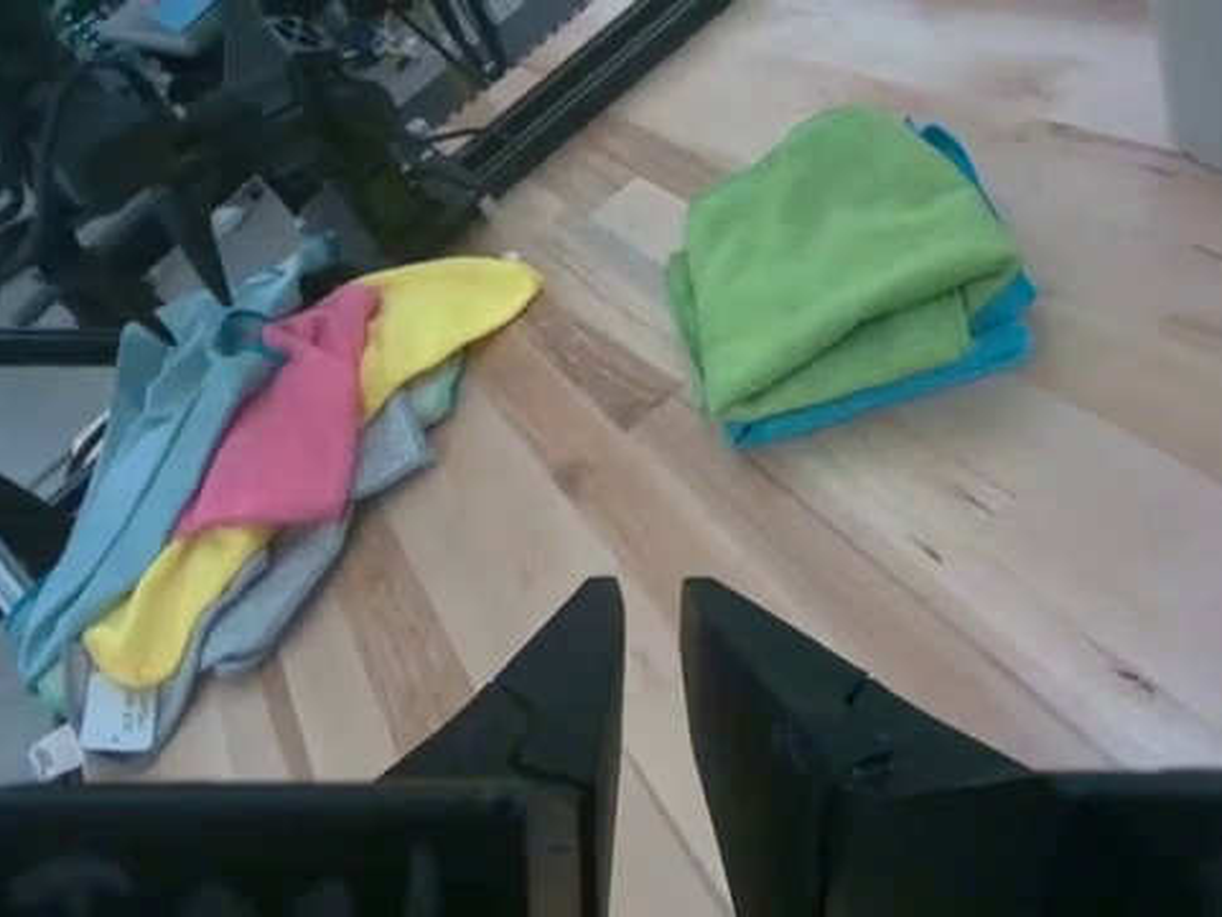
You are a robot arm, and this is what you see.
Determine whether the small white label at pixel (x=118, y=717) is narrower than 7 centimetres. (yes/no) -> Yes.
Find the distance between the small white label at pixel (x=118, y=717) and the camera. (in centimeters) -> 44.8 centimetres.
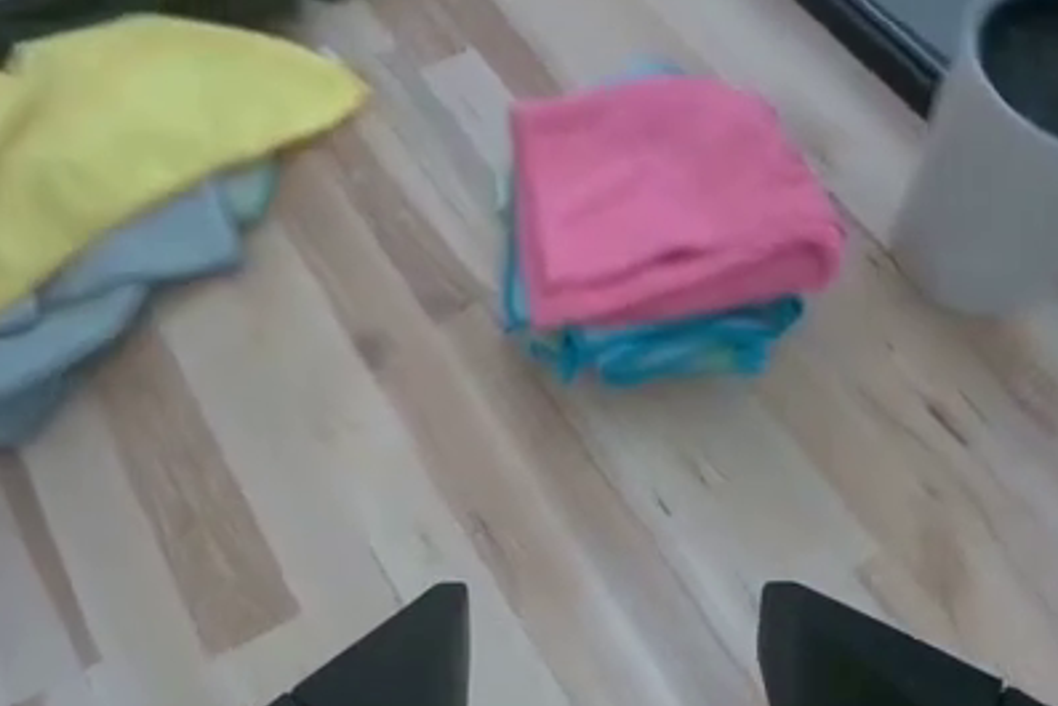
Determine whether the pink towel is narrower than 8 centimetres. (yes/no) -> No.
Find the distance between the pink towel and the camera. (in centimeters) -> 42.1 centimetres.
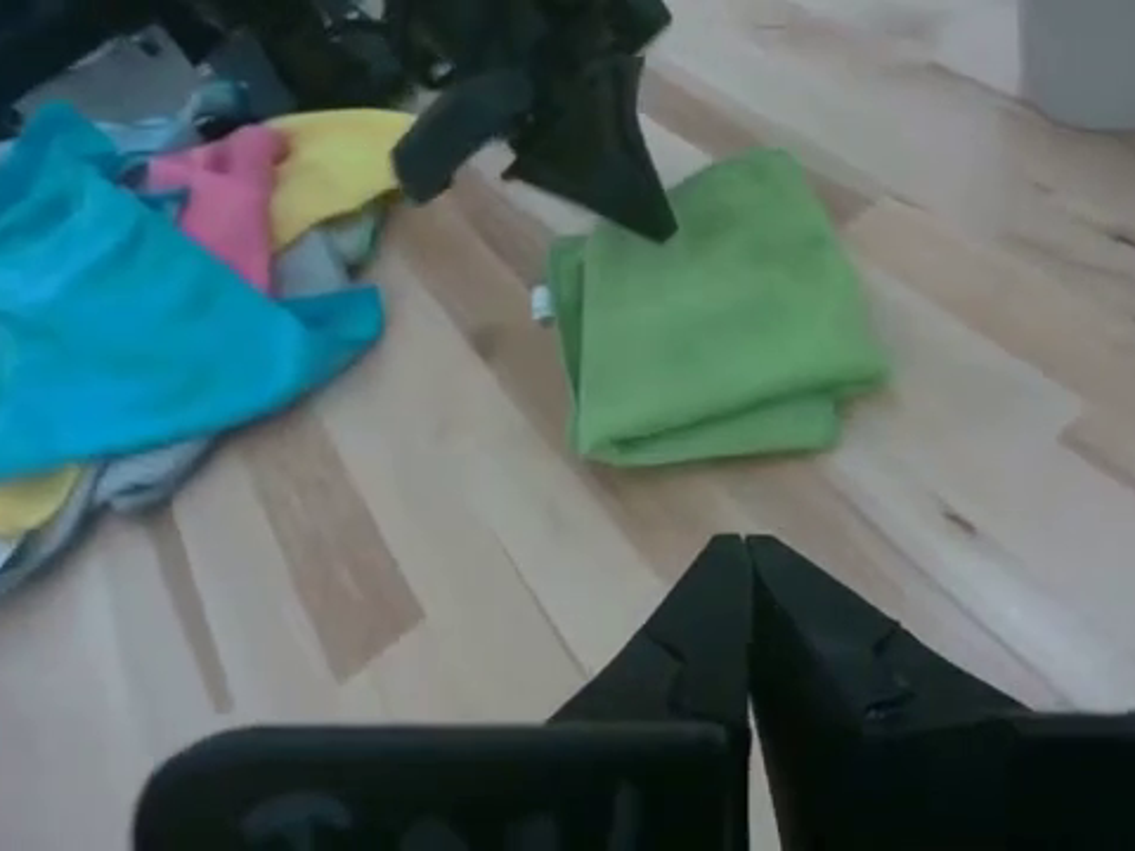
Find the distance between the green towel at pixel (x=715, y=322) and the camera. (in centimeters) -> 34.8 centimetres.
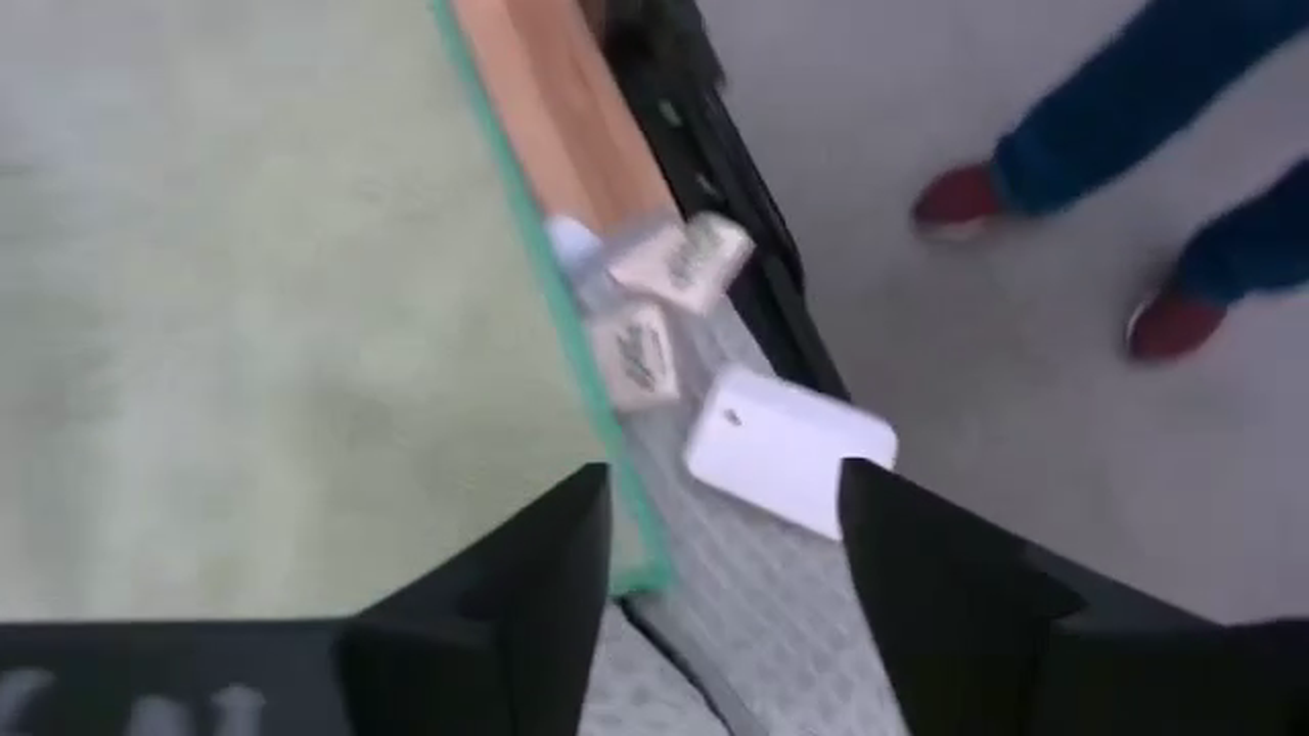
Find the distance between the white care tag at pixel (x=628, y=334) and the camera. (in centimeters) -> 19.6 centimetres.
